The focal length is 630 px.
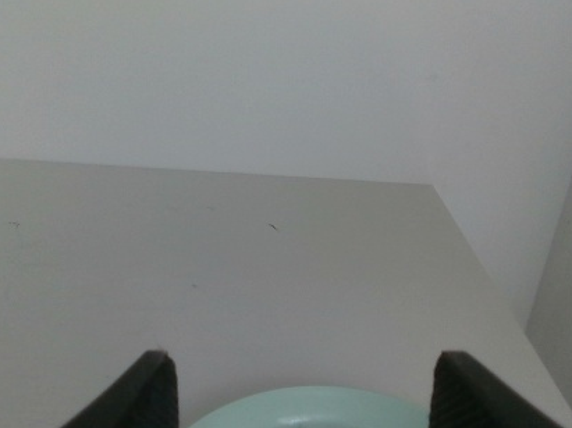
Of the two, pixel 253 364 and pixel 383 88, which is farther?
pixel 383 88

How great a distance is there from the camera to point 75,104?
24.23 inches

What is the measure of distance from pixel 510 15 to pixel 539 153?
0.148m

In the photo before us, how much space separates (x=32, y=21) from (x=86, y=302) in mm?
299

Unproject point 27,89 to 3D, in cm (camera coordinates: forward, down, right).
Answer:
(60.7, -12.1, -25.1)

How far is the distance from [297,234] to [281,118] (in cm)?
14.2

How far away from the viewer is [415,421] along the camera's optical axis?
1.068 ft

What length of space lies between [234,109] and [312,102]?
0.253ft

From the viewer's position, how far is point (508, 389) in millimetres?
101

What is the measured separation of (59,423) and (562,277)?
22.07 inches

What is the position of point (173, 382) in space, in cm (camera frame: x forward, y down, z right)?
(10.8, 2.9, -2.0)

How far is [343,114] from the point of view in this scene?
63.1 cm

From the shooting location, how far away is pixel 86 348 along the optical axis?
0.378 meters

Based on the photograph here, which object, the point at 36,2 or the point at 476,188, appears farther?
the point at 476,188

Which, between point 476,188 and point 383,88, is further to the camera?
point 476,188

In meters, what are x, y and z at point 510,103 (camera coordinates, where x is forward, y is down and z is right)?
(0.637, -0.110, 0.222)

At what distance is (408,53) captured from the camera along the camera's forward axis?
60.7 cm

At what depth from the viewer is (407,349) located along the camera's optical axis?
0.406 m

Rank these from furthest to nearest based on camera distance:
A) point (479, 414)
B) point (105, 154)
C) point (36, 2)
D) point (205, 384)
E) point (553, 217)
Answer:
point (553, 217)
point (105, 154)
point (36, 2)
point (205, 384)
point (479, 414)

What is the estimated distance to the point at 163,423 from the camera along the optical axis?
0.333ft

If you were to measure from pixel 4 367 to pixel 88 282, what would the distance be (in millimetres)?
99

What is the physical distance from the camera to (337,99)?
623mm

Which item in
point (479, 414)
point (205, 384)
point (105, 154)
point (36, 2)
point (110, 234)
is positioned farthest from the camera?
point (105, 154)
